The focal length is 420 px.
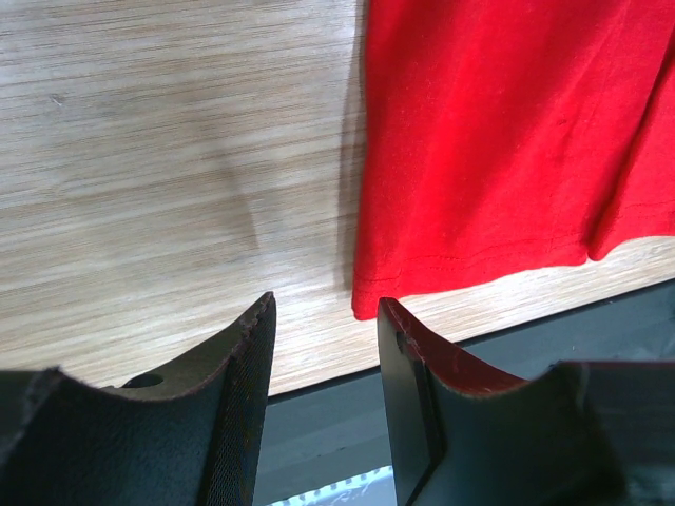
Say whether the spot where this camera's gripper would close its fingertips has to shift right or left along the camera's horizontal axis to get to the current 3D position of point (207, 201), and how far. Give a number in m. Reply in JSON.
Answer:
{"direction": "left", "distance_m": 0.041}

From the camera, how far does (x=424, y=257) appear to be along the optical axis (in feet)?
0.59

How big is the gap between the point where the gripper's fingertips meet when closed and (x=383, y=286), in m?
0.03

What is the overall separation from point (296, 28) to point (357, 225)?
0.07m

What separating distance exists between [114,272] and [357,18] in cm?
11.6

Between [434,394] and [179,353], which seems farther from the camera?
[179,353]

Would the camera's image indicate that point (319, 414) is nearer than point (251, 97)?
No

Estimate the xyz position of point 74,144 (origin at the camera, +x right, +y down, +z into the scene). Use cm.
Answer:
(-7.6, -3.2, 11.8)

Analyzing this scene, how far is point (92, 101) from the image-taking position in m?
0.11

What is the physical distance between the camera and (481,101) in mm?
143

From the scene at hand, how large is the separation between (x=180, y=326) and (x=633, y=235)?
0.720 ft

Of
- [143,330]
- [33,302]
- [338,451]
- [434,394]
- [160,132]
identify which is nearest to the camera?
[434,394]

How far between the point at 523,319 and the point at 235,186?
0.605ft

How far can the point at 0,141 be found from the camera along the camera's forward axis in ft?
0.37

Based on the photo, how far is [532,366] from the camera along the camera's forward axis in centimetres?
26.8

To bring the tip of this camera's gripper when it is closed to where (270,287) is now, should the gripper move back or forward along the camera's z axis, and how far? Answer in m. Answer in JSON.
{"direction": "forward", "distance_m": 0.021}

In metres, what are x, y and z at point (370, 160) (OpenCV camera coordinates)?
(0.011, -0.033, 0.142)

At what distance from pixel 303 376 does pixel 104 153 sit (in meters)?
0.14

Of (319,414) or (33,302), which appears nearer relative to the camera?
(33,302)

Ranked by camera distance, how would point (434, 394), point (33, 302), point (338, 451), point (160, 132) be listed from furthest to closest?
point (338, 451), point (33, 302), point (160, 132), point (434, 394)

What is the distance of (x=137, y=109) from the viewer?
117 millimetres

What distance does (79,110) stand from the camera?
0.11m

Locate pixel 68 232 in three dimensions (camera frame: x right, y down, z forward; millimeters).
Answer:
(-87, -7, 132)

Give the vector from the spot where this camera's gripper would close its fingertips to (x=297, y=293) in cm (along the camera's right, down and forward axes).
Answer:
(-1.4, -0.2, 2.8)

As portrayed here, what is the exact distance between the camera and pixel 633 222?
19.9 centimetres

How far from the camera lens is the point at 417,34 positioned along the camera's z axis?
11.9 cm

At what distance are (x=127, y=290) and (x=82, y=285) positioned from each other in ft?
0.05
